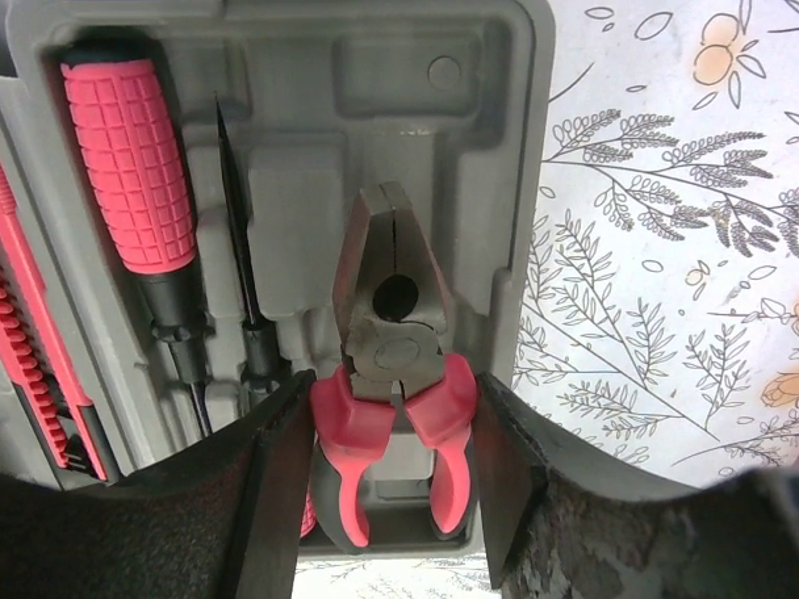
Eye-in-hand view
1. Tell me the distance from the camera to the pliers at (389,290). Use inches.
4.4 inches
